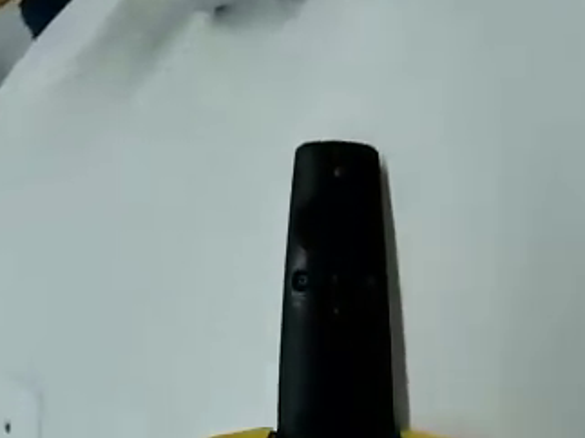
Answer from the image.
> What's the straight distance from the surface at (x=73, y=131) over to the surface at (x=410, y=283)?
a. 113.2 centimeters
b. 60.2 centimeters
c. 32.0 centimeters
c
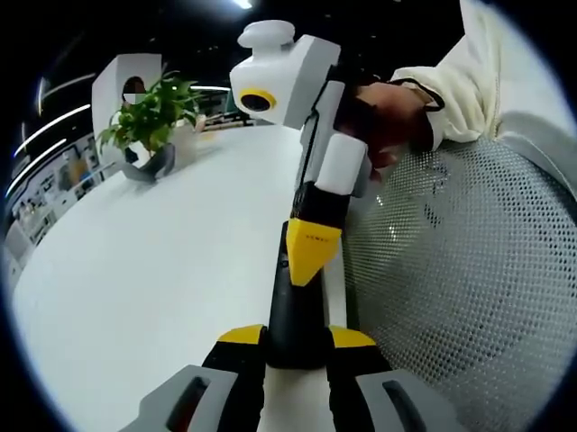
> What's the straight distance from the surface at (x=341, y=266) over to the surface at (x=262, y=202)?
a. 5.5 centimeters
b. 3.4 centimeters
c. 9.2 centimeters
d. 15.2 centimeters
d
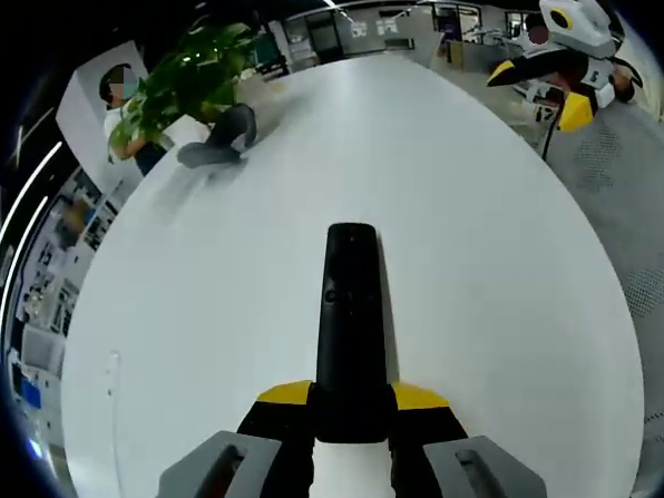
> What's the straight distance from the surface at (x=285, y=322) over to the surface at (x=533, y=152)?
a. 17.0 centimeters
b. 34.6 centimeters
b
